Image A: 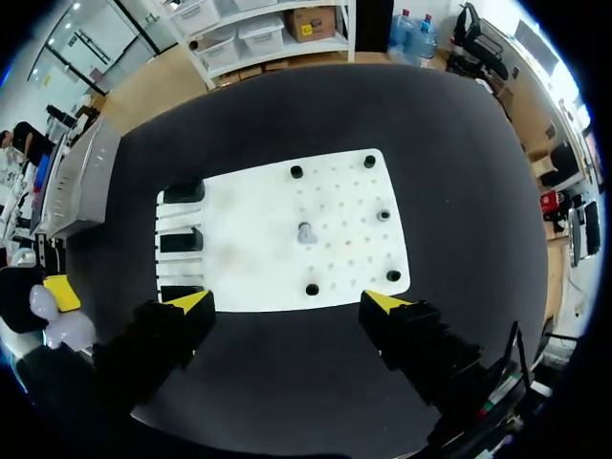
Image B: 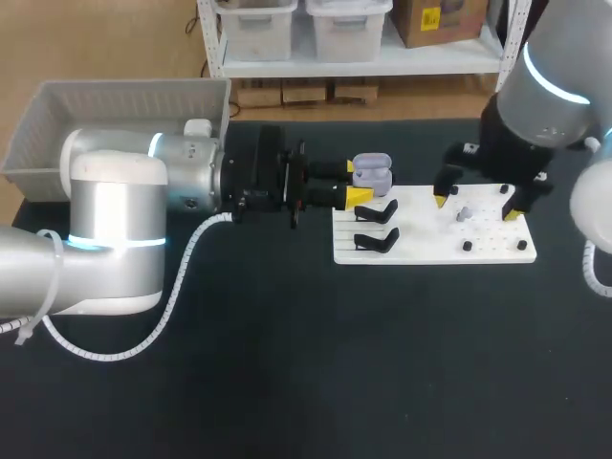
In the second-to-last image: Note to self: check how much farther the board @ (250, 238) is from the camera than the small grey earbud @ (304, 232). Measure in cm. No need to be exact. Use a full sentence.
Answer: The board @ (250, 238) is farther from the camera than the small grey earbud @ (304, 232) by 4 cm.
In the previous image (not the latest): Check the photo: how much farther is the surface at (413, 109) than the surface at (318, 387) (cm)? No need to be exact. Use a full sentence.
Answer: How much farther the surface at (413, 109) is than the surface at (318, 387) from the camera: 5 cm.
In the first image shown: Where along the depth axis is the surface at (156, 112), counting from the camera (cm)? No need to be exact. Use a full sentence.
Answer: The distance from the camera to the surface at (156, 112) is 138 cm.
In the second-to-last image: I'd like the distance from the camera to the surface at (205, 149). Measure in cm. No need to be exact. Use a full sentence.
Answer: The surface at (205, 149) has a depth from the camera of 25 cm.
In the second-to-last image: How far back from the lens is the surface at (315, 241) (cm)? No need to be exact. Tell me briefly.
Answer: The surface at (315, 241) sits 17 cm from the camera.
